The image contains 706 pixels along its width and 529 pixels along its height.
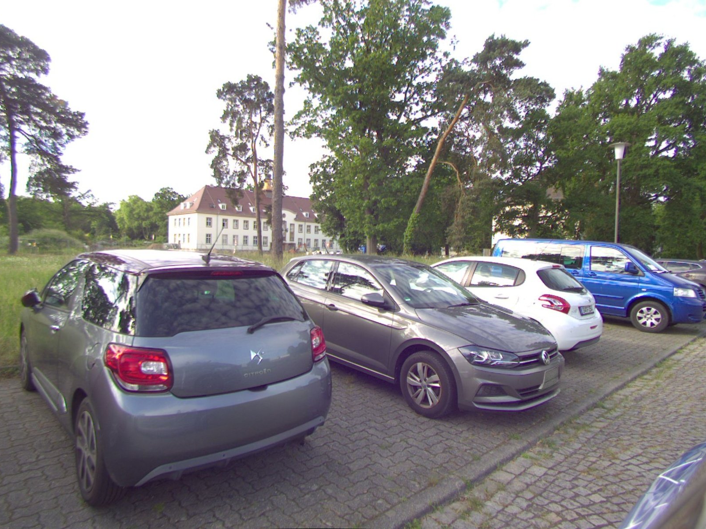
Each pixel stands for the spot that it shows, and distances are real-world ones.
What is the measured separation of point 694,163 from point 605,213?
1790 centimetres

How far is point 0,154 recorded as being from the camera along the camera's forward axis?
32.6m

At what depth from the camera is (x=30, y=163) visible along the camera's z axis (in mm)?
38060

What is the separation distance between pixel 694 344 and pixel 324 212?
6734 cm

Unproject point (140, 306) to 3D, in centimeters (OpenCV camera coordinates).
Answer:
(-125, 24, 249)

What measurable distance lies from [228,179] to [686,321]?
4812cm

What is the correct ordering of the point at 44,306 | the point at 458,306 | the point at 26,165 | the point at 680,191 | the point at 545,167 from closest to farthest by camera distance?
the point at 44,306 < the point at 458,306 < the point at 26,165 < the point at 545,167 < the point at 680,191

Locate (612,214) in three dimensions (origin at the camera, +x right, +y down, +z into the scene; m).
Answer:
(26.60, -4.95, 47.15)

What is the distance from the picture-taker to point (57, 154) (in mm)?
38445

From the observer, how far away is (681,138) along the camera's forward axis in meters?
48.1

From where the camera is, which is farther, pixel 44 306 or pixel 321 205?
pixel 321 205

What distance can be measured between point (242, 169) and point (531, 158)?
33040 mm

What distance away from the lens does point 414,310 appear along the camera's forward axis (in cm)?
451

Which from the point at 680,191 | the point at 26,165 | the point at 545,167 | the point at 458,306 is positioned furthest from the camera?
the point at 680,191

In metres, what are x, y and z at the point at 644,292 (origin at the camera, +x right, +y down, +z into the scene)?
(6.41, 0.59, 10.17)

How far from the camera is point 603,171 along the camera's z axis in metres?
55.5

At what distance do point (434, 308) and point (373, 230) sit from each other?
38271mm

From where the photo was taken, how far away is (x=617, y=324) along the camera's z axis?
10.6 m

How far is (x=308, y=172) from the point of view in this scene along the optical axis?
72.2 m

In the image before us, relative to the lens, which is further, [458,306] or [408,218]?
[408,218]

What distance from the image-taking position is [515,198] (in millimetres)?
50101

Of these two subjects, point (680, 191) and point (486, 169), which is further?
point (680, 191)

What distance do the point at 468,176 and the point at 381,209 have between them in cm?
881
